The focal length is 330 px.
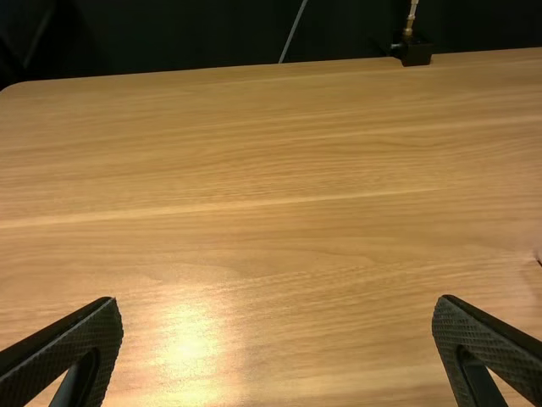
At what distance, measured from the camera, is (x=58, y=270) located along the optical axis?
26.4 cm

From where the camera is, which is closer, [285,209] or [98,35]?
[285,209]

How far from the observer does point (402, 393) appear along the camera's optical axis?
0.619ft

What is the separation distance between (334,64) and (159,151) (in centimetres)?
34.6

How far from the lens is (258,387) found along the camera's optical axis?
0.194 meters

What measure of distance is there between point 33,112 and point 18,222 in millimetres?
247

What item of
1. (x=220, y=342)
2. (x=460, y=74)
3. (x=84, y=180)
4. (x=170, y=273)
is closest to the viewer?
(x=220, y=342)

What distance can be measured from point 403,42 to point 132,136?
44.8 centimetres

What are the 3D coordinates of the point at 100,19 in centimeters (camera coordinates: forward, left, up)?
(54.1, 28.6, 30.0)

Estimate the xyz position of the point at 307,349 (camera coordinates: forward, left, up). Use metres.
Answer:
(0.210, -0.021, -0.094)

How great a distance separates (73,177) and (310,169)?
0.834ft

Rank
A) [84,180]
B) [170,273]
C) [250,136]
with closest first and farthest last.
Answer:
[170,273], [84,180], [250,136]

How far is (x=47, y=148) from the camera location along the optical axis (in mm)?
399

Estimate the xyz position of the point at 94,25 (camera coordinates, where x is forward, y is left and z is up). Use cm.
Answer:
(54.5, 29.8, 29.2)

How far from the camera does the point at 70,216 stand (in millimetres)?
309

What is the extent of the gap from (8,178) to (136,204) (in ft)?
0.540

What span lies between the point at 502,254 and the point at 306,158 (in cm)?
19.9

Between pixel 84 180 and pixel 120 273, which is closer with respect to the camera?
pixel 120 273

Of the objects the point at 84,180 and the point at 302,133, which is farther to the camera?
the point at 302,133

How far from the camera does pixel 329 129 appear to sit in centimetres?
40.7

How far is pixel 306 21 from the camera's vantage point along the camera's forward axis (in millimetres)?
578

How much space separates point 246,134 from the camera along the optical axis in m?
0.406

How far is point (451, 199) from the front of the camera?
12.10 inches
